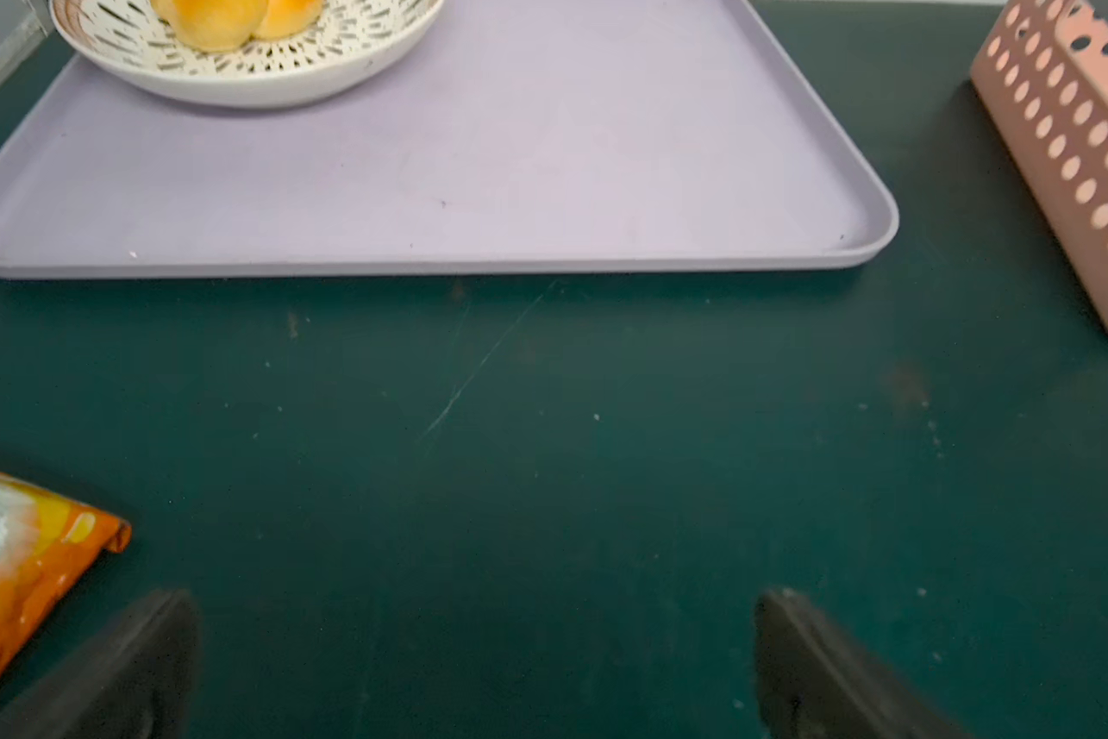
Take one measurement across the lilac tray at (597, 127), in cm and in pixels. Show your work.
Physical size ≈ 38.0 cm
Edges: (23, 122), (827, 111)
Apparent size = √((827 - 23)² + (122 - 111)²) = 804 px
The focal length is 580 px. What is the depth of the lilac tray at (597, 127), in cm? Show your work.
Depth = focal length × physical size / apparent size = 580 × 38.0 / 804 = 27.4 cm
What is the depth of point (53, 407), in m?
0.188
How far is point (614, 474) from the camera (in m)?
0.177
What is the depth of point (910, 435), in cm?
18.7
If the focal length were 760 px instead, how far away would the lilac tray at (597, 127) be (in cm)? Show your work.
Depth = focal length × physical size / apparent size = 760 × 38.0 / 804 = 35.9 cm
